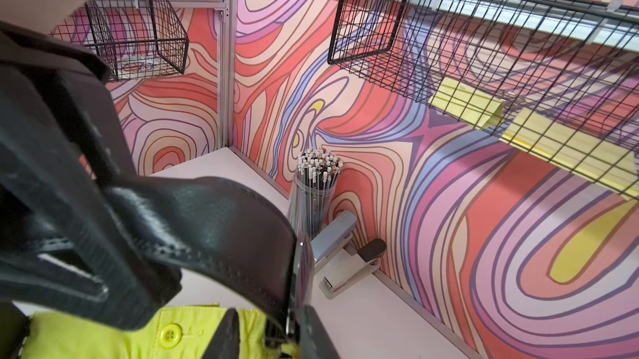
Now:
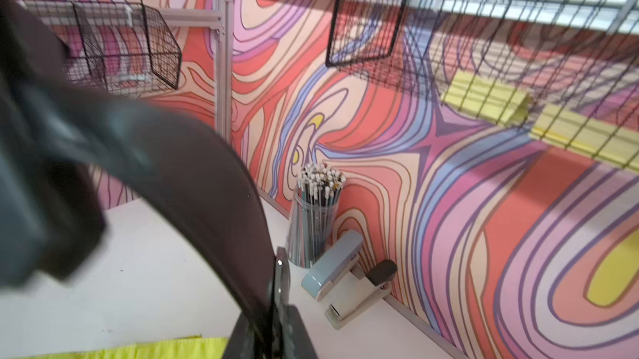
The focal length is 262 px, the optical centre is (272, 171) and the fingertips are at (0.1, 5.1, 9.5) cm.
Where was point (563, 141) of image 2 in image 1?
[526, 146]
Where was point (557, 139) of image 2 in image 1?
[521, 144]
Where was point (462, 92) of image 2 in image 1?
[447, 97]
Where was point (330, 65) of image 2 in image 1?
[331, 62]
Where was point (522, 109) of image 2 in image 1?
[496, 116]
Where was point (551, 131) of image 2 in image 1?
[517, 137]
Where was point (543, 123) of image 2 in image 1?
[511, 131]
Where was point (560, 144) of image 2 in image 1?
[524, 149]
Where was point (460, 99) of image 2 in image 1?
[445, 103]
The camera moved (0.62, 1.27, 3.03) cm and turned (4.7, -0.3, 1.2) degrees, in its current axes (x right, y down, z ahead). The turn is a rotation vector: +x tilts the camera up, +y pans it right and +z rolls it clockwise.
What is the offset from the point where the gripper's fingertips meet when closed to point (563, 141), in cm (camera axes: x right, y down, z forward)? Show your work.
In image 1: (526, 146)
Lens distortion: small
Without the rotation = (526, 146) rotated by (-4.7, 0.3, -1.2) degrees = (527, 162)
Disparity in x = 527 - 563 = -36 px
Pixels from centre = 527 - 272 = 255 px
Depth = (focal length × move right - pixels from centre × move ahead) / disparity = (262 × 0.62 - 255 × 3.03) / (-36) = (162.44 - 772.65) / (-36) = -610.21 / (-36) = 17.0 cm
Right of the camera = (x - centre x) × depth / focal length = (563 - 272) × 17.0 / 262 = 18.9 cm
Down from the camera = (y - centre y) × depth / focal length = (141 - 171) × 17.0 / 262 = -1.9 cm
Offset = (right, down, depth) - fingertips = (18.9, -1.9, 17.0) - (0.1, 5.1, 9.5) = (18.8, -7.0, 7.5) cm
If I closed now, would that point be between the fingertips? no
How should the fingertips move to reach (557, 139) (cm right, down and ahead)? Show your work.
In image 1: (521, 144)
Lens distortion: small
Without the rotation = (521, 144) rotated by (-4.7, 0.3, -1.2) degrees = (522, 160)
Disparity in x = 522 - 557 = -35 px
Pixels from centre = 522 - 272 = 250 px
Depth = (focal length × move right - pixels from centre × move ahead) / disparity = (262 × 0.62 - 250 × 3.03) / (-35) = (162.44 - 757.5) / (-35) = -595.06 / (-35) = 17.0 cm
Right of the camera ≈ 18.5 cm
Down from the camera ≈ -1.9 cm
Offset = (right, down, depth) - fingertips = (18.5, -1.9, 17.0) - (0.1, 5.1, 9.5) = (18.4, -7.0, 7.5) cm
If I closed now, would that point be between the fingertips? no
